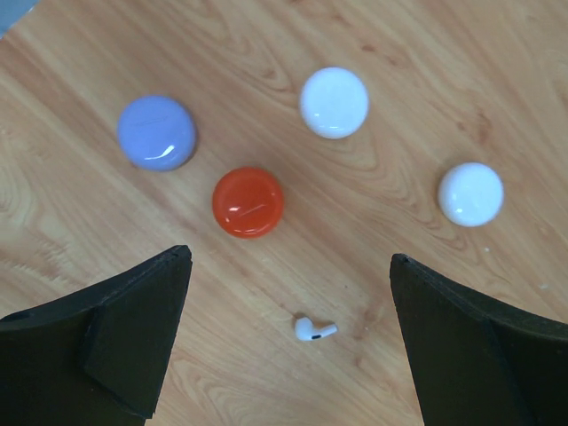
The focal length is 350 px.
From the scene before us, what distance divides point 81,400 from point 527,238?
1.071 ft

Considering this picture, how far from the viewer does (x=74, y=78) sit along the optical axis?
0.765 feet

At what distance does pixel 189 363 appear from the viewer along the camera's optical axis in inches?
9.96

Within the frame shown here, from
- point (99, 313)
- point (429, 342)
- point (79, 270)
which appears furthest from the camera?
point (79, 270)

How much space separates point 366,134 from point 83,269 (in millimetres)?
227

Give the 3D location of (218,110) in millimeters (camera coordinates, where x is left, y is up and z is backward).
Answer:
(51, 76, -248)

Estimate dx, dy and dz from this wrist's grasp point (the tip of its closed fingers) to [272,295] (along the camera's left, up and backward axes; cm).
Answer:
(1.2, -4.0, -11.0)

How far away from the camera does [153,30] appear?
0.24 meters

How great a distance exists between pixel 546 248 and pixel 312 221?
0.20 m

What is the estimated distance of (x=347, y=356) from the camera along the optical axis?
0.27 metres

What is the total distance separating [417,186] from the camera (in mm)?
272

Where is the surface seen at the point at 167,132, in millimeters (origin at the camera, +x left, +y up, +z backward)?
(80, 55, -226)

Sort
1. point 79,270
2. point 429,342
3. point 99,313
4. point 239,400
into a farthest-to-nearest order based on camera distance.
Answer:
point 239,400
point 79,270
point 429,342
point 99,313

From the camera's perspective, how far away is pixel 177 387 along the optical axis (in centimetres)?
25.3

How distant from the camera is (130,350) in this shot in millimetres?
99

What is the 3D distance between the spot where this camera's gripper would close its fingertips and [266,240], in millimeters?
109

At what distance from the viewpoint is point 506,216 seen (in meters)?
0.28

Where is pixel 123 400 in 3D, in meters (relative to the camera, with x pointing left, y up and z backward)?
(0.046, -0.051, -0.095)

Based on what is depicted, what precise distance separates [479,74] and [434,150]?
7.3 centimetres

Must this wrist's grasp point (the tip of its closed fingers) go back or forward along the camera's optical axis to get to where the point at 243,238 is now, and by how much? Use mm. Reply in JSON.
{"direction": "forward", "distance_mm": 91}

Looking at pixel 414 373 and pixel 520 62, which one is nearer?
pixel 414 373

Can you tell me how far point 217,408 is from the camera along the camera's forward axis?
25.8 centimetres

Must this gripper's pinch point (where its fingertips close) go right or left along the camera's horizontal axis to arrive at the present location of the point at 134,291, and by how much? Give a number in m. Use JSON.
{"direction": "left", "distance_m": 0.044}

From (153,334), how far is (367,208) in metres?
0.19

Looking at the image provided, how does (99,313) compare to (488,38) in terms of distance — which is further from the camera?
(488,38)
